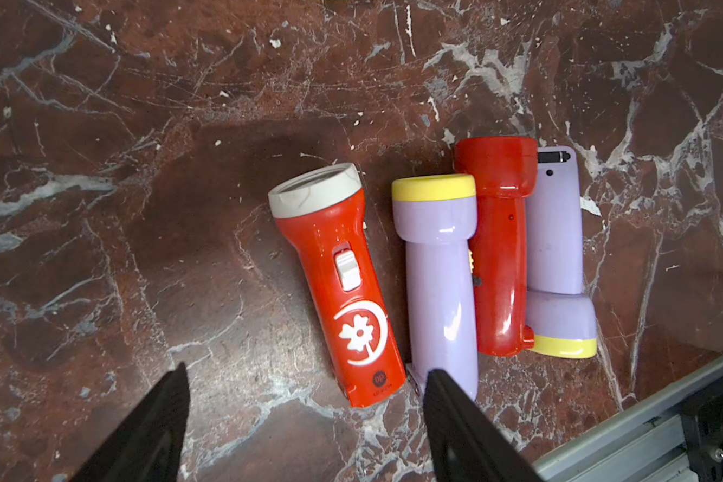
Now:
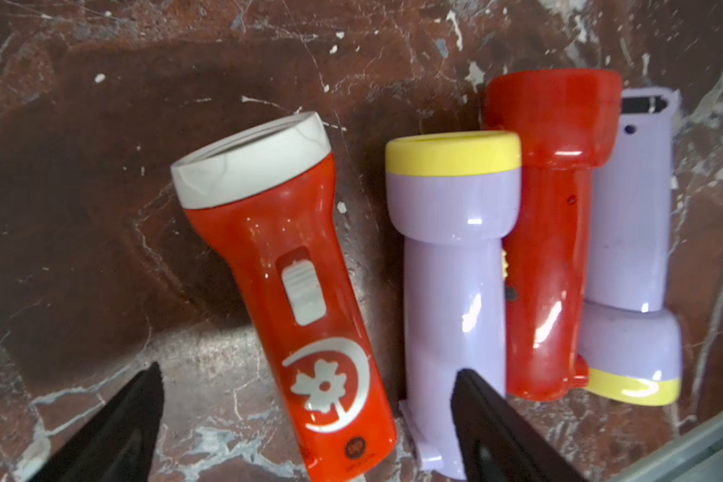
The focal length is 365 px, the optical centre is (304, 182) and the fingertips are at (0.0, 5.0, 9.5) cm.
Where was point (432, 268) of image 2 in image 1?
[423, 259]
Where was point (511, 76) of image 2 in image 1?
[469, 140]
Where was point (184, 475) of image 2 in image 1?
[260, 409]
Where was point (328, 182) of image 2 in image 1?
[361, 205]
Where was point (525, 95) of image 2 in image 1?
[478, 151]
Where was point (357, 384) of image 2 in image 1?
[380, 333]
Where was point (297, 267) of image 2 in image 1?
[344, 255]
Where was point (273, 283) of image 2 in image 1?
[329, 264]
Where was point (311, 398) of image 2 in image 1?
[352, 341]
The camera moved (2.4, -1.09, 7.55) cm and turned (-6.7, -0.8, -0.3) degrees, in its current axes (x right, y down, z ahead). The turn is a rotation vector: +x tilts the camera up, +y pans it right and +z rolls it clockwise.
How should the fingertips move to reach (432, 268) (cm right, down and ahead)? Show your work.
Same point in image 1: (423, 259)
Lens distortion: small
Corrected for the turn = (423, 259) rotated by (6.7, 0.8, 0.3) degrees = (426, 216)
Parallax in y = 216 - 268 = -52 px
Pixels from centre = 216 - 182 = 34 px
Depth = (focal length * move down - pixels from centre * move ahead) / parallax = (365 * (-1.09) - 34 * 7.55) / (-52) = (-397.85 - 256.7) / (-52) = -654.55 / (-52) = 12.6 cm
Right of the camera ~ 4.4 cm
Down from the camera ~ 2.8 cm
From the fingertips = (right, down, depth) - fingertips = (4.4, 2.8, 12.6) - (0.0, 5.0, 9.5) = (4.4, -2.2, 3.1) cm
Is that point where the fingertips would close? no
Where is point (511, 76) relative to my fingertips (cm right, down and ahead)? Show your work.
Same point in image 1: (469, 140)
Lens distortion: small
Corrected for the turn = (469, 140) rotated by (6.7, 0.8, 0.3) degrees = (479, 96)
Parallax in x = 479 - 511 = -32 px
Pixels from centre = 479 - 304 = 175 px
Depth = (focal length * move right - pixels from centre * move ahead) / parallax = (365 * 2.4 - 175 * 7.55) / (-32) = (876 - 1321.25) / (-32) = -445.25 / (-32) = 13.9 cm
Right of the camera ~ 7.9 cm
Down from the camera ~ -3.8 cm
From the fingertips = (right, down, depth) - fingertips = (7.9, -3.8, 13.9) - (0.0, 5.0, 9.5) = (7.9, -8.8, 4.4) cm
Is that point where the fingertips would close? no
